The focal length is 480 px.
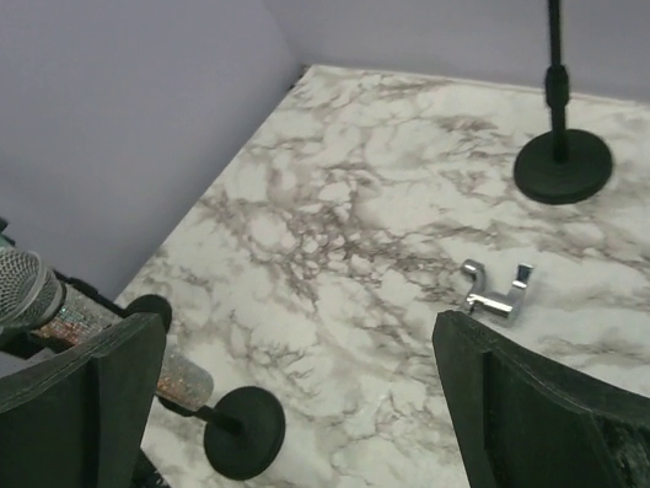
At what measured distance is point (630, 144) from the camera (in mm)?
574

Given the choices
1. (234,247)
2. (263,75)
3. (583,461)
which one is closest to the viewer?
(583,461)

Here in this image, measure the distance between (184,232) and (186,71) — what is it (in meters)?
0.281

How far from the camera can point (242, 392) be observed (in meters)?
0.603

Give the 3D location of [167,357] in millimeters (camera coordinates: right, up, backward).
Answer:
(-138, -99, -419)

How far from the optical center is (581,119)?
62.3cm

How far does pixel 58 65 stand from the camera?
70.1cm

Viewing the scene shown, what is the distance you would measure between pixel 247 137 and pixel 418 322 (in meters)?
0.578

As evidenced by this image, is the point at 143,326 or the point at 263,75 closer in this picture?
the point at 143,326

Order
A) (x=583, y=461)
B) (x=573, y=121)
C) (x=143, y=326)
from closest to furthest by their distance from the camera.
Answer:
(x=583, y=461) → (x=143, y=326) → (x=573, y=121)

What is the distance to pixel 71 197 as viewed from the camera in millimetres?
770

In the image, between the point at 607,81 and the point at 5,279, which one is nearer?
the point at 5,279

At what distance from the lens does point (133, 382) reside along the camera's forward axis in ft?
0.394

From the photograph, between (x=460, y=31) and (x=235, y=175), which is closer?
(x=460, y=31)

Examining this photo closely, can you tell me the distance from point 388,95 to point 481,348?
2.512ft

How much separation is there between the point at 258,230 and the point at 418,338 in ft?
1.088

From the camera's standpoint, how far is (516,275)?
0.513 m

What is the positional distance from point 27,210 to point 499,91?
2.406 feet

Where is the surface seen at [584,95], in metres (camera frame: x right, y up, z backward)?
(0.345, 0.197, -0.646)

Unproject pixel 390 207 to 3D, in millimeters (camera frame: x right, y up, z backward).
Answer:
(91, 51, -680)

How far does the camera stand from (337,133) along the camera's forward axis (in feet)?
2.693

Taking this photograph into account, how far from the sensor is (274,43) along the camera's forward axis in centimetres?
95.5

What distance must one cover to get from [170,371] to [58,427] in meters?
0.349
